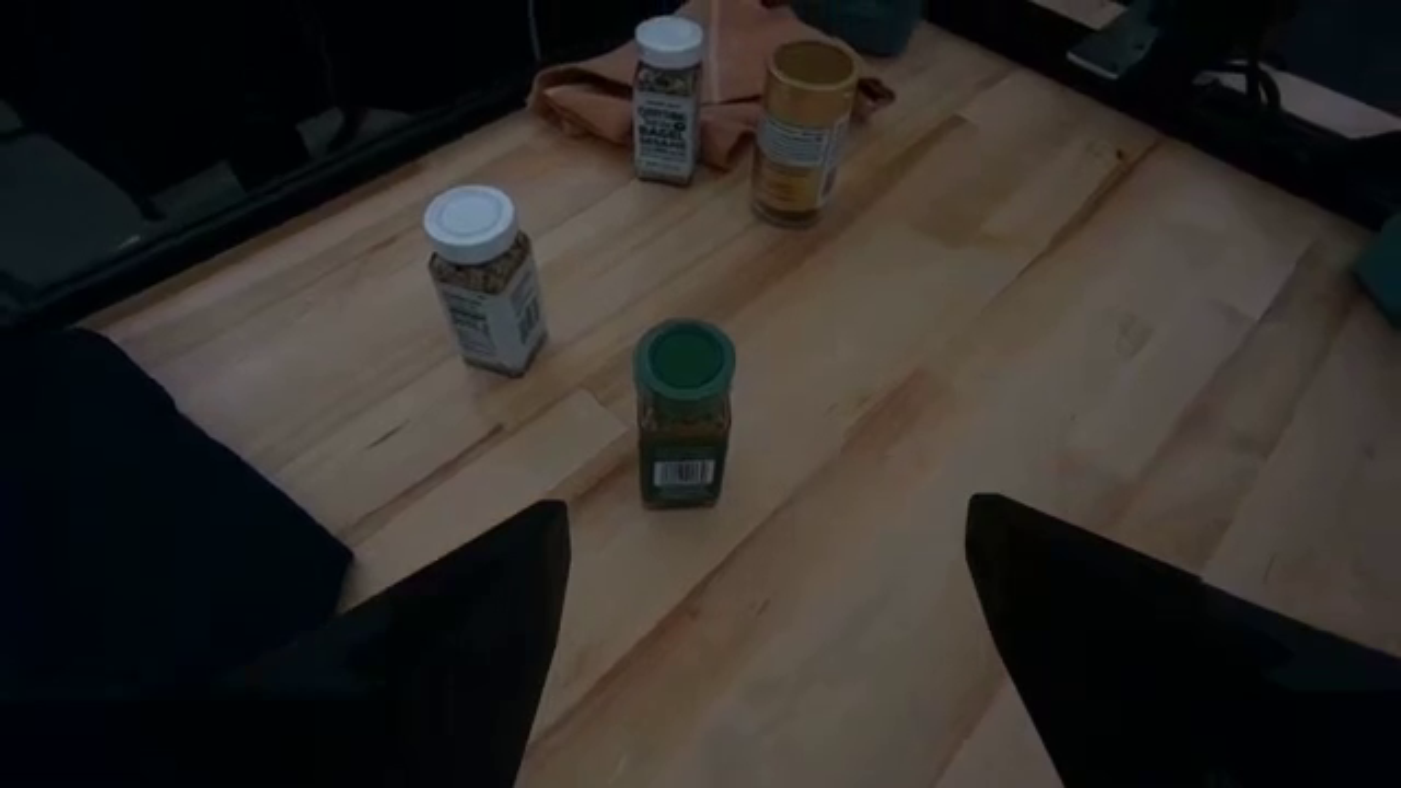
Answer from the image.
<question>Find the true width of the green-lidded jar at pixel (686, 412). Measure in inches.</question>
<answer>1.6</answer>
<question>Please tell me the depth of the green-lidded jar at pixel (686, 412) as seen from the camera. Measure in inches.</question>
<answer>12.1</answer>
